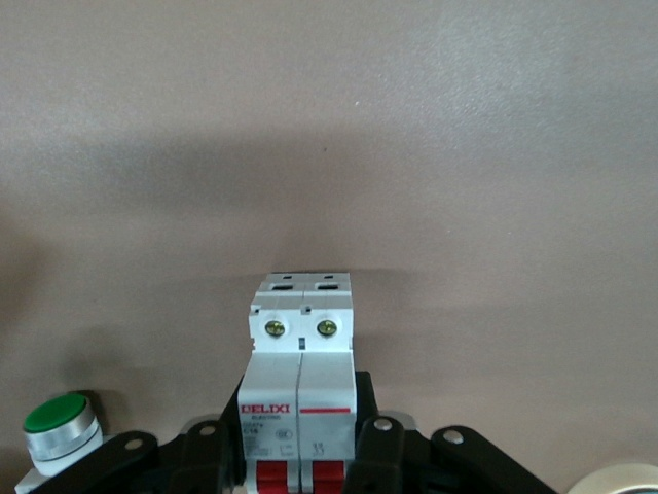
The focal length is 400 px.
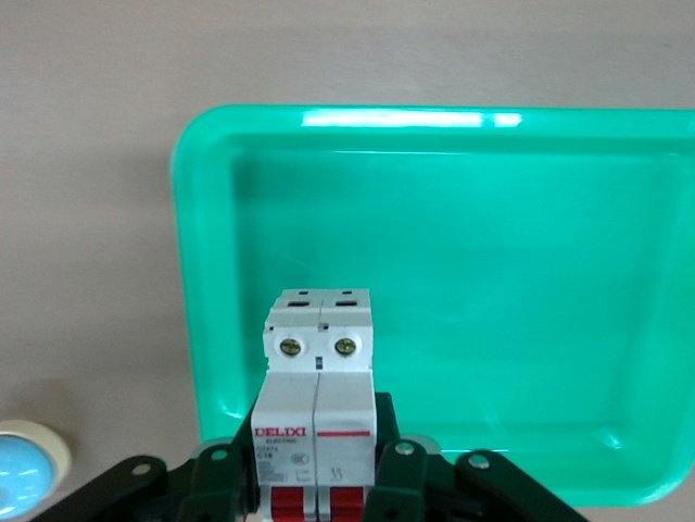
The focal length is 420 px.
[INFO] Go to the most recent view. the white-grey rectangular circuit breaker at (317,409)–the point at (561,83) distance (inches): 9.1
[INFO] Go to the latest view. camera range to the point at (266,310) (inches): 11.0
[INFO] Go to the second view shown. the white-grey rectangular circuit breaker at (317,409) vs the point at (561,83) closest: white-grey rectangular circuit breaker at (317,409)
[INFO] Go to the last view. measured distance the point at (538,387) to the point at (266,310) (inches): 7.9
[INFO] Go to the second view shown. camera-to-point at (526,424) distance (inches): 12.1
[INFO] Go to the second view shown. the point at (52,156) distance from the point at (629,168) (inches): 13.8
